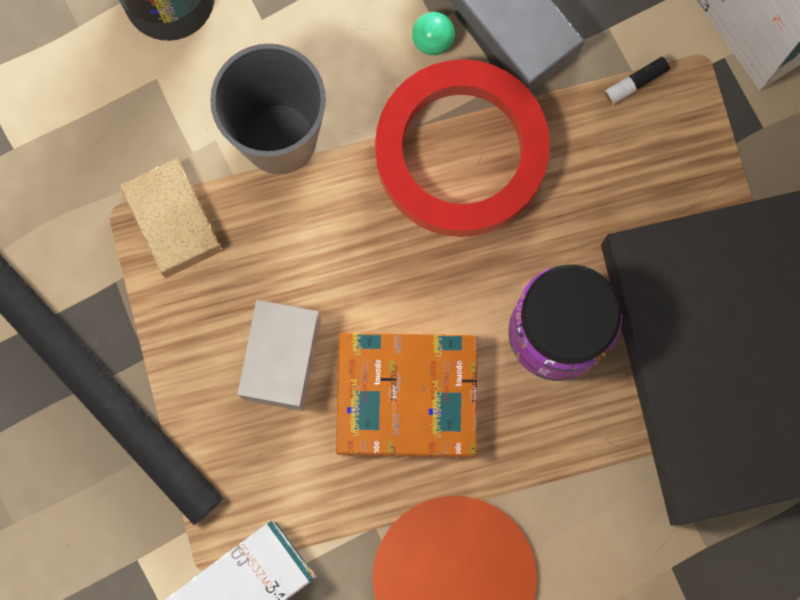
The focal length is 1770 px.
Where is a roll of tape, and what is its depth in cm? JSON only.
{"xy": [489, 90], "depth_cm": 111.8}
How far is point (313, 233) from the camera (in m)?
1.13
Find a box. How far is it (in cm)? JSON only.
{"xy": [407, 395], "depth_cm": 108.9}
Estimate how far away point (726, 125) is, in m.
1.14
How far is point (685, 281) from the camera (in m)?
1.08
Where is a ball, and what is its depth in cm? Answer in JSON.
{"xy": [433, 33], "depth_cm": 112.0}
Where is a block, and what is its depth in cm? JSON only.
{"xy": [279, 355], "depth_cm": 107.4}
